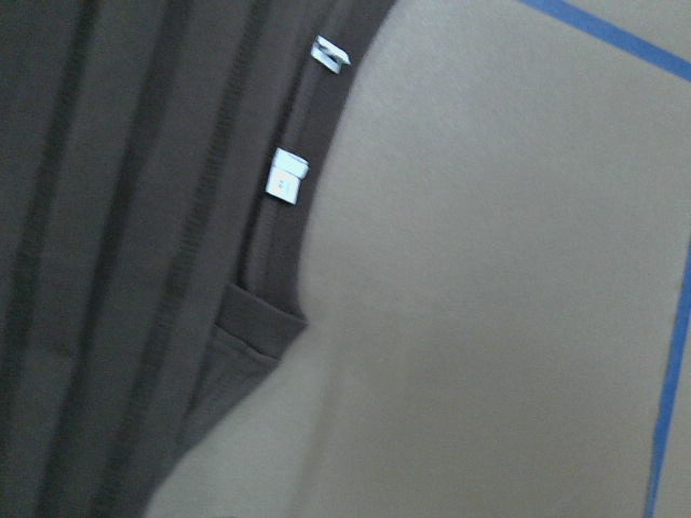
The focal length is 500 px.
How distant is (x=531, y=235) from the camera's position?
241mm

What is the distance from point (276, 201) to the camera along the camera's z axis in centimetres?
20.1

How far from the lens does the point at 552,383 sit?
244 millimetres

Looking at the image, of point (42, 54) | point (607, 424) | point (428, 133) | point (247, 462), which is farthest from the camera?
point (607, 424)

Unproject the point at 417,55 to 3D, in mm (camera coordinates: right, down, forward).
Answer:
(32, -90, 224)

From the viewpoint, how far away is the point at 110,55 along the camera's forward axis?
0.183 m

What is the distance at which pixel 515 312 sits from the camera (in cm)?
23.8

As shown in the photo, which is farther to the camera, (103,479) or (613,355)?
(613,355)

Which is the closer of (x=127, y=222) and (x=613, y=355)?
(x=127, y=222)

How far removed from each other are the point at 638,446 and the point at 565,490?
0.050 m

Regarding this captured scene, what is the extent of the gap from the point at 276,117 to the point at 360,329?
95 millimetres

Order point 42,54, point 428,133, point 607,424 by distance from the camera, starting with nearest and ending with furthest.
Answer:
1. point 42,54
2. point 428,133
3. point 607,424

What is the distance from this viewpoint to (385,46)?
21.9cm

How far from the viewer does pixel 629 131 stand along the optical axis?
0.258 m

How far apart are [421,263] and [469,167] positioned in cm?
5.1

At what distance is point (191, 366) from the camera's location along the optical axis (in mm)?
191

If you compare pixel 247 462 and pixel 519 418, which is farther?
pixel 519 418

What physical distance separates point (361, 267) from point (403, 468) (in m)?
0.092

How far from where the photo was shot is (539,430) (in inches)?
9.53

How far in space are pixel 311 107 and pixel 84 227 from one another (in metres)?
0.098

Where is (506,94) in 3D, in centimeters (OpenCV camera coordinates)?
(7.6, -7.7, 23.7)

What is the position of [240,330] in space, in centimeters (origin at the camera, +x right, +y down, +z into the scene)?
(-4.2, 2.9, 19.5)
